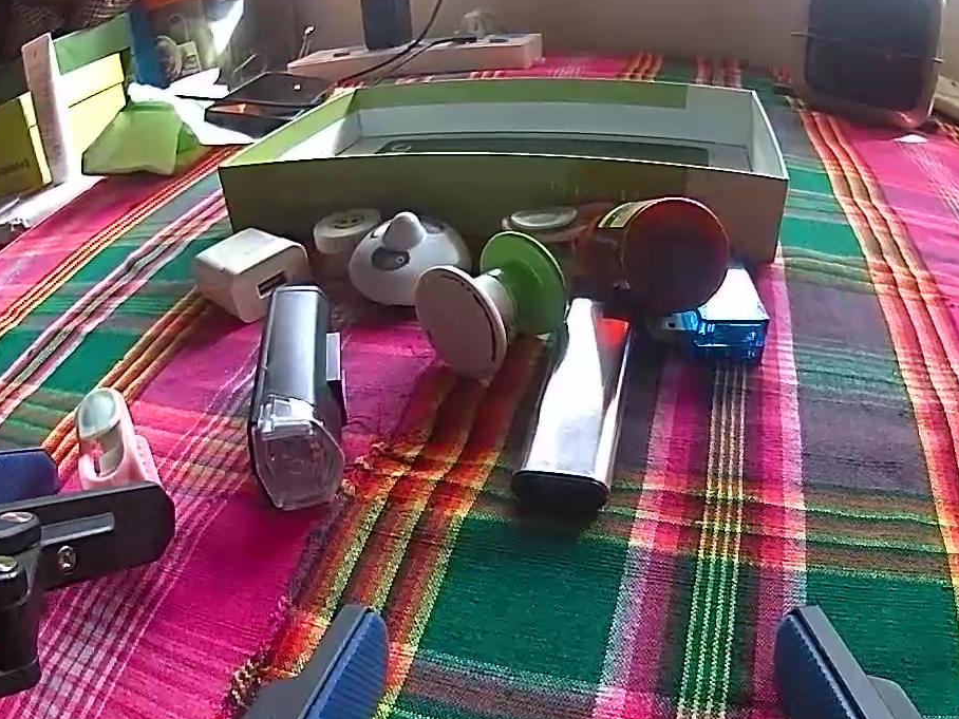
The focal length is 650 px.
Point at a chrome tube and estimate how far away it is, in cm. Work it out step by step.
Position in the image: (576, 419)
Opposite edges: (541, 398), (618, 423)
Size in the image = √((618 - 541)² + (423 - 398)²) = 81 px
Physical size ≈ 2.0 cm
Depth = focal length × physical size / size in the image = 650 × 2.0 / 81 = 16.0 cm
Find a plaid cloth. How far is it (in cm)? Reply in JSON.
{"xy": [951, 398], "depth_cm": 17.6}
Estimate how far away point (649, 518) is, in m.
0.146
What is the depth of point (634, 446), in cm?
16.3
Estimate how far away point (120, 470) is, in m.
0.129
